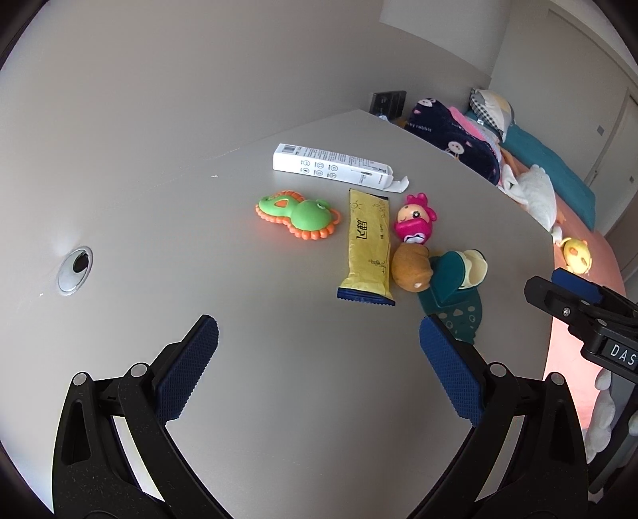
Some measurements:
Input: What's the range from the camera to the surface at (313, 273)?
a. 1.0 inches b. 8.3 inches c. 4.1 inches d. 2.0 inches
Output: b
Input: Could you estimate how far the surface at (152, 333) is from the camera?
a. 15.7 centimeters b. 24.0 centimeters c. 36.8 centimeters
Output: a
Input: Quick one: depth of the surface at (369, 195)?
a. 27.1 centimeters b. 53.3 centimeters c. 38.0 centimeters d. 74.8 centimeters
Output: a
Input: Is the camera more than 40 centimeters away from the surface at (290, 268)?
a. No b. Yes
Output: a
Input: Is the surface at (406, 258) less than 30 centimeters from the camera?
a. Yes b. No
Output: a
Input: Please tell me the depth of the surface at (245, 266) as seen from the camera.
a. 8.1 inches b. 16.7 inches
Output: a
